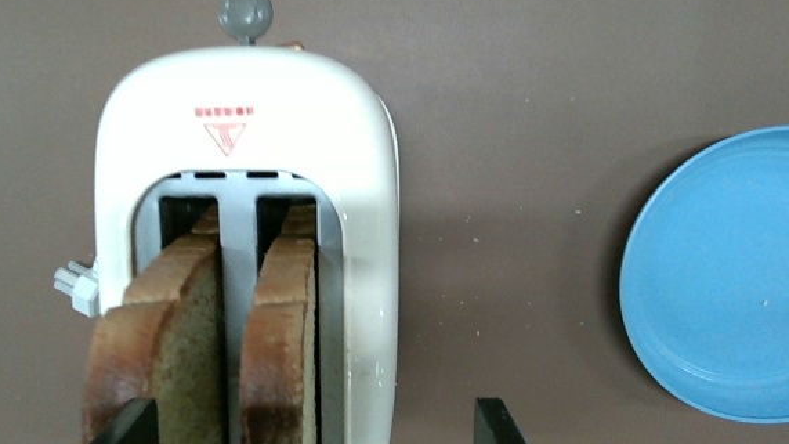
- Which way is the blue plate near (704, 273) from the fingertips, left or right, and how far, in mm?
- About 250 mm right.
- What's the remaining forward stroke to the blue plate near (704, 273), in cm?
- Roughly 19.9 cm ahead of the tips.
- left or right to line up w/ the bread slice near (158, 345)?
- Left, judging by the image.
